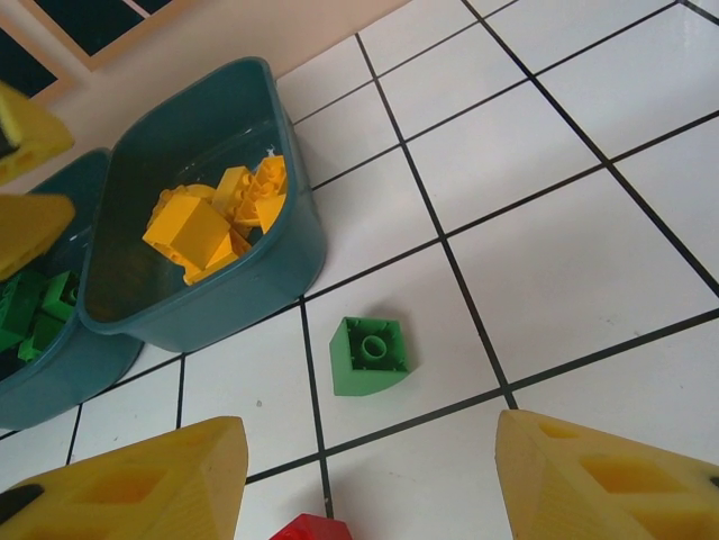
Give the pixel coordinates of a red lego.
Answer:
[309, 528]

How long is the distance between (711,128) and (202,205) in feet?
0.967

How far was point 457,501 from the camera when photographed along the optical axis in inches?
7.56

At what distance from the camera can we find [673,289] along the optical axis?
199 mm

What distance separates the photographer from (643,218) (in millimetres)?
222

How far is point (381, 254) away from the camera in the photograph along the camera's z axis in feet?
0.934

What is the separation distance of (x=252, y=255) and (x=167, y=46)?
0.319m

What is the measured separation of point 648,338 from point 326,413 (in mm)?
161

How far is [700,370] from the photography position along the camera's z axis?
0.178 metres

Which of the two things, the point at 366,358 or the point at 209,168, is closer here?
the point at 366,358

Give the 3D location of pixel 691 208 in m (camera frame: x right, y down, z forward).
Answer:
(0.162, -0.032, 0.214)

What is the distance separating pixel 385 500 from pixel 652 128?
0.801 ft

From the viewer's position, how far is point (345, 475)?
0.721ft

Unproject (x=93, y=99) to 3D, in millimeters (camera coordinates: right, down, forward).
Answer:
(-277, -182, 458)

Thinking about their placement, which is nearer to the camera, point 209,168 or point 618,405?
point 618,405

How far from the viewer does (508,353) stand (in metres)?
0.216

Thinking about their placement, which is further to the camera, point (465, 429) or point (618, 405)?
point (465, 429)

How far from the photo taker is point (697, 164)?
0.736 feet

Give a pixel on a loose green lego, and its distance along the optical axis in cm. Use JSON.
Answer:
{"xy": [371, 354], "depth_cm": 23.5}
